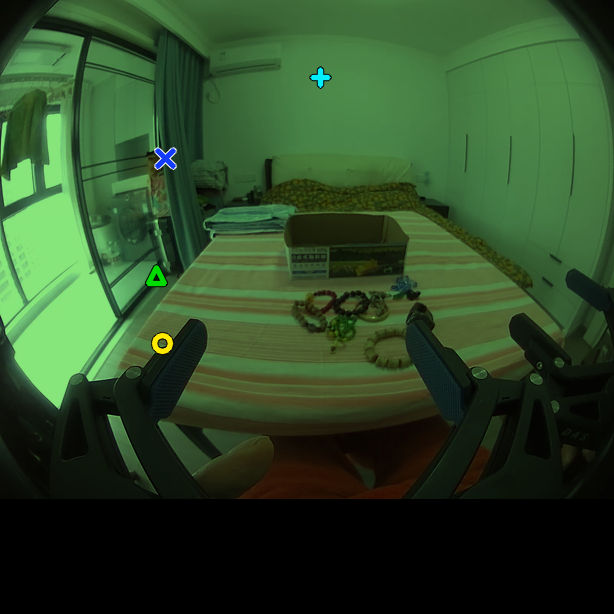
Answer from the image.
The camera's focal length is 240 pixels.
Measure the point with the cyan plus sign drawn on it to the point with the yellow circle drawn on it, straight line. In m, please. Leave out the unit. 2.95
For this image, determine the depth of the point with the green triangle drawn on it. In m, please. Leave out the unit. 1.95
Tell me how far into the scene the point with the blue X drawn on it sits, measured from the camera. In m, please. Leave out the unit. 1.61
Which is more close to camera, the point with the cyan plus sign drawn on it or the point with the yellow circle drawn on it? point with the yellow circle drawn on it
